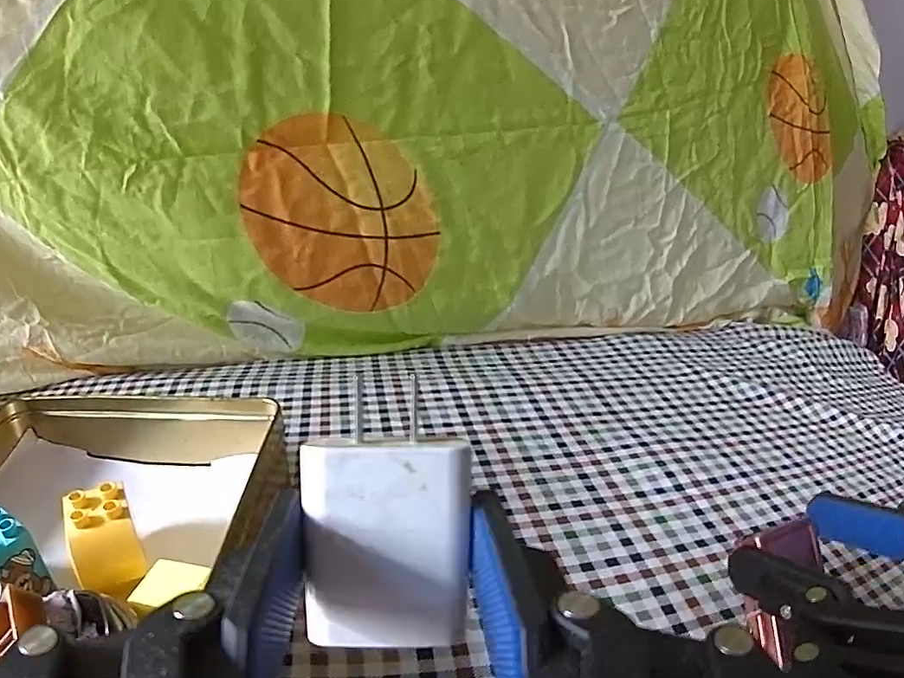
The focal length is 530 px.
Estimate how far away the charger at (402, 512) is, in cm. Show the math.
Real size: about 3.6 cm
Edge pixels: (303, 512), (469, 512)
Size in the image = 469 - 303 = 166 px
Distance = focal length * real size / size in the image = 530 * 3.6 / 166 = 11.5 cm
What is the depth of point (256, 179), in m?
0.367
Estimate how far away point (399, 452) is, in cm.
10.9
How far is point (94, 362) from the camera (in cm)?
42.4
